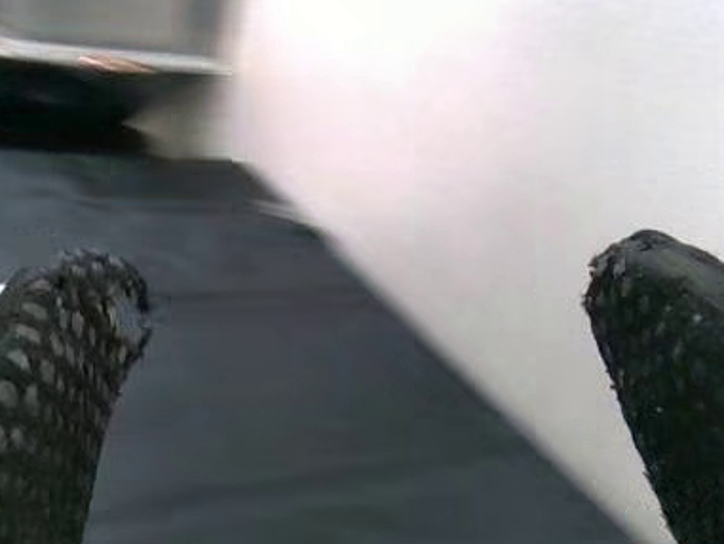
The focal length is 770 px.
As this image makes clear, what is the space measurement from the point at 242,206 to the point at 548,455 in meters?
0.424

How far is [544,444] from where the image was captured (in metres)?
0.471

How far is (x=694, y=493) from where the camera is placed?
0.081 meters

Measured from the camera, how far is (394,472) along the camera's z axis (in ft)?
1.348

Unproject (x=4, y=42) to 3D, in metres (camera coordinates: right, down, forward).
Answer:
(-0.408, -0.262, 0.841)

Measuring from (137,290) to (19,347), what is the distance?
3.2 centimetres

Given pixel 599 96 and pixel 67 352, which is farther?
pixel 599 96

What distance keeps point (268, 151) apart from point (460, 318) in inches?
15.79

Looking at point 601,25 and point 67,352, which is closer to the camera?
point 67,352

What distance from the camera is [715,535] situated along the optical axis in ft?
0.257

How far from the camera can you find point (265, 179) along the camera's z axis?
860mm

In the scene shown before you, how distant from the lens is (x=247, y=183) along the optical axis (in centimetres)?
83.4

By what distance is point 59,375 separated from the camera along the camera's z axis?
0.074 m

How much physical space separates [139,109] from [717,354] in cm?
95.6

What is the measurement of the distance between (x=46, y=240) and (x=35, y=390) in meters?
0.571

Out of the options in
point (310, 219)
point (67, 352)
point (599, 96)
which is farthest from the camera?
point (310, 219)

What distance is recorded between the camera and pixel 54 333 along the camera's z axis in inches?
2.96

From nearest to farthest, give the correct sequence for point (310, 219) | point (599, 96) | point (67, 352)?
point (67, 352)
point (599, 96)
point (310, 219)

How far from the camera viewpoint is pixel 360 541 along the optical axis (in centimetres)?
35.7

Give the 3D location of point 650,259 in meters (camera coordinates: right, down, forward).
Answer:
(0.032, -0.001, 0.090)

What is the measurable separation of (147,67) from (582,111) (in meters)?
0.580

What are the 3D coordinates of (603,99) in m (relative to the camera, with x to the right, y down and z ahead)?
(0.142, -0.102, 0.470)

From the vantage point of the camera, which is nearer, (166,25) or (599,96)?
(599,96)
